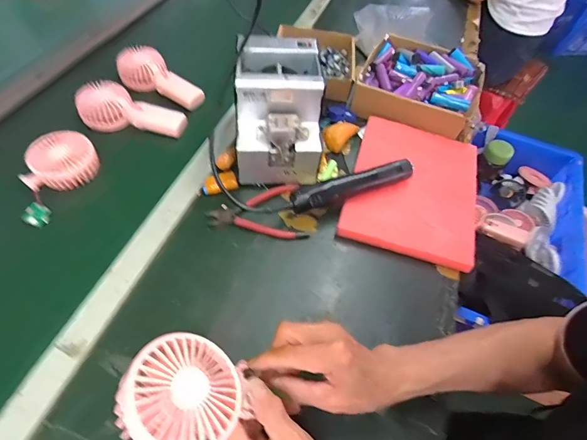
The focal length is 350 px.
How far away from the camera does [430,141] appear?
1.993 feet

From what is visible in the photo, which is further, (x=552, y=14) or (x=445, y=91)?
(x=552, y=14)

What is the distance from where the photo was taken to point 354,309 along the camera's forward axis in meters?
0.459

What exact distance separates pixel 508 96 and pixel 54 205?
1.232 metres

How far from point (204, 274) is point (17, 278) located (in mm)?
486

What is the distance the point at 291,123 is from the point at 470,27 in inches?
26.95

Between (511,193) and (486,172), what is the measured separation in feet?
0.307

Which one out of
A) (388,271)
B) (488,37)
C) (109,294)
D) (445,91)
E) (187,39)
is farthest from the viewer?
(488,37)

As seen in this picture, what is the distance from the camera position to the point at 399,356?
359 millimetres

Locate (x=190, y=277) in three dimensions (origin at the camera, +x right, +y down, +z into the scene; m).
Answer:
(-0.131, 0.074, 0.453)

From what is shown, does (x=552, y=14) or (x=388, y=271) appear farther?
(x=552, y=14)

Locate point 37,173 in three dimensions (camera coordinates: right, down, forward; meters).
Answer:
(-0.370, -0.067, 0.510)

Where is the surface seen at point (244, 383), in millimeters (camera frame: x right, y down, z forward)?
(-43, 146, 315)

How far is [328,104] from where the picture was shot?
670 mm

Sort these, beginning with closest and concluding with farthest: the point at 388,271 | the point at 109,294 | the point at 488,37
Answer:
the point at 109,294
the point at 388,271
the point at 488,37

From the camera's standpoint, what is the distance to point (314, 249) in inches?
20.03

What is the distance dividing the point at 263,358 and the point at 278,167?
29.2 centimetres

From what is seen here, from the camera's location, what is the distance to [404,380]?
0.340 metres

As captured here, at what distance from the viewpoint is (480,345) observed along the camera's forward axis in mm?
368

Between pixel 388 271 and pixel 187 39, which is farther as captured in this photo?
pixel 187 39

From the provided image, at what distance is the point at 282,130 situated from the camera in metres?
0.501

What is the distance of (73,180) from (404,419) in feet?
1.800

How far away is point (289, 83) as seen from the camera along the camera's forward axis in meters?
0.480
